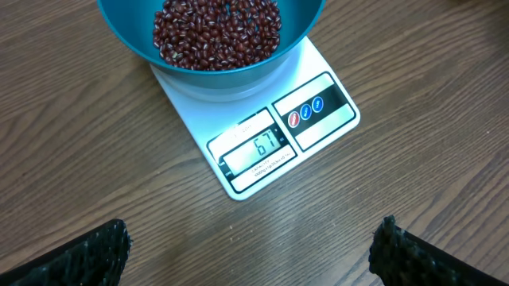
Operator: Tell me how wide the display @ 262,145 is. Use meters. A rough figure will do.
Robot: Something like 0.02m.
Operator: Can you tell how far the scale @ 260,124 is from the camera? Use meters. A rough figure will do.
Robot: The camera is 0.24m from the scale @ 260,124.
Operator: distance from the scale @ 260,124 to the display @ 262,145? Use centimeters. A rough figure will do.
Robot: ~2cm
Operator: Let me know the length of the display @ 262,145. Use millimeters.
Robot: Roughly 50mm.
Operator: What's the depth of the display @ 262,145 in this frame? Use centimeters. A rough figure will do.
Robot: Looks like 24cm.
